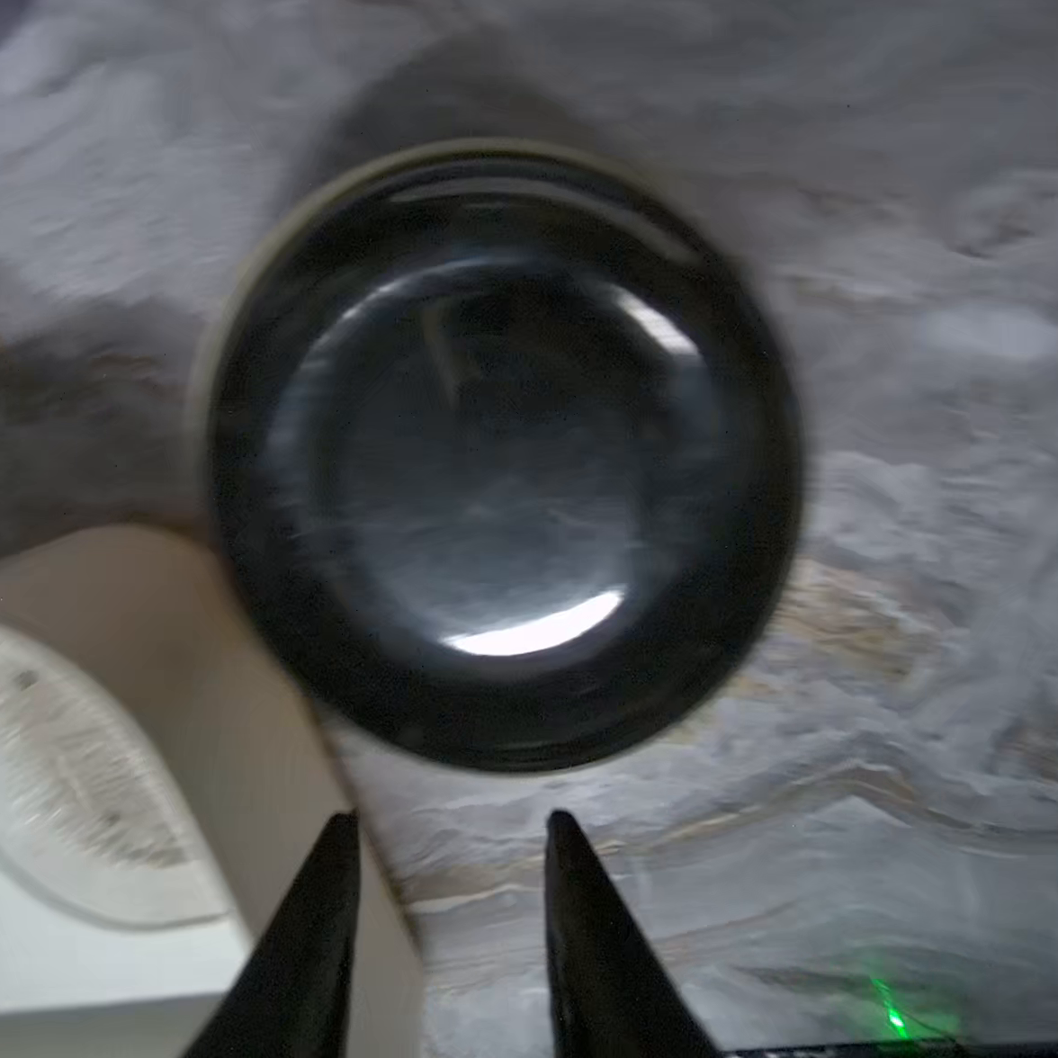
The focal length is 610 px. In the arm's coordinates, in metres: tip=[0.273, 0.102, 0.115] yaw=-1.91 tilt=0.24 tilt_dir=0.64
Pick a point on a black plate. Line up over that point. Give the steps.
Black plate: pixel (501, 437)
Going straight down, the gripper lands at: (504, 580)
Error right in the image ≈ -0.001 m
Error up in the image ≈ 0.040 m
Image right, in the arm's axes = (cos(yaw), sin(yaw)) = (cos(-1.91), sin(-1.91)) = (-0.333, -0.943)
Image up, in the arm's axes = (-sin(yaw), cos(yaw)) = (0.943, -0.333)
Move = error right · image right + error up · image up = -0.001 · (-0.333, -0.943) + 0.040 · (0.943, -0.333) = (0.038, -0.012) m
Goal = tip + move = (0.273, 0.102) + (0.038, -0.012) = (0.311, 0.090) m
Length of the move = √(0.038² + (-0.012)²) = 0.040 m
Lined up already (within 0.02 m)? 0.040 ≥ 0.02, so no
